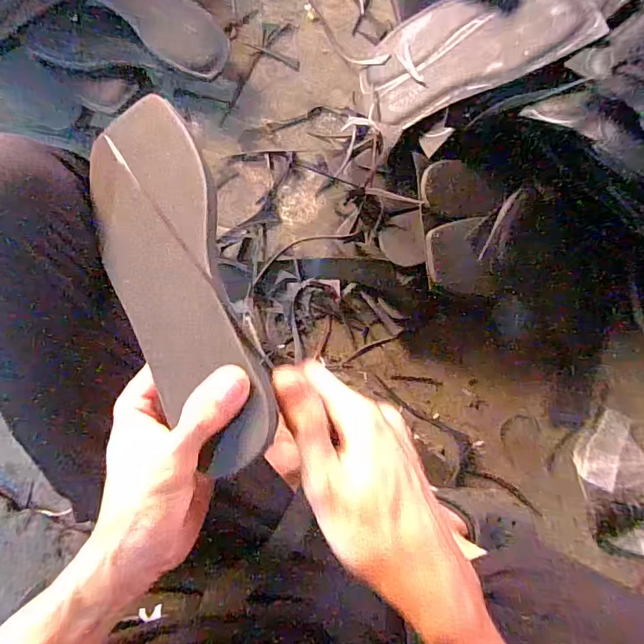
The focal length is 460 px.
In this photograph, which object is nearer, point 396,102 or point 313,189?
point 396,102

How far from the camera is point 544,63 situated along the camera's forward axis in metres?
0.471

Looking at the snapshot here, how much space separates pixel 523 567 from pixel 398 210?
0.472m

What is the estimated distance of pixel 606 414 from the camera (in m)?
0.677

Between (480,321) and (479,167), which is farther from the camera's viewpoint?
(480,321)

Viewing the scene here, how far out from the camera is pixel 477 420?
0.677 metres

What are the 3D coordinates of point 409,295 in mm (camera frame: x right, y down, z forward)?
(119, -38, 629)

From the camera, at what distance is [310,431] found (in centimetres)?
26.9

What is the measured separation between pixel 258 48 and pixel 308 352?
45.1cm

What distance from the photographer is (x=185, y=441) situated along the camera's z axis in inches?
9.66

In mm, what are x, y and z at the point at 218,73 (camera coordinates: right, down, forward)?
(-150, -362, 621)

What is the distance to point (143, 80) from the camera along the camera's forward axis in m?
0.619

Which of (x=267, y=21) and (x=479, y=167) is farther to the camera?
(x=267, y=21)

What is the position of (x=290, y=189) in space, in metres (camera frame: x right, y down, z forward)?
(-0.046, -0.191, 0.637)

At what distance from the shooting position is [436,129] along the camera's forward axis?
0.542 metres

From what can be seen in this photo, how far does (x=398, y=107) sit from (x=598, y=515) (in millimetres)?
615

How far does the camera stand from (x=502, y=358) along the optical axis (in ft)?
2.157

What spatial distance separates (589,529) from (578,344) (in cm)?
25.5

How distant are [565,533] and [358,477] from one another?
1.827ft

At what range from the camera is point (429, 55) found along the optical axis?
0.545m

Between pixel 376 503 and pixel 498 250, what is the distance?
421 mm
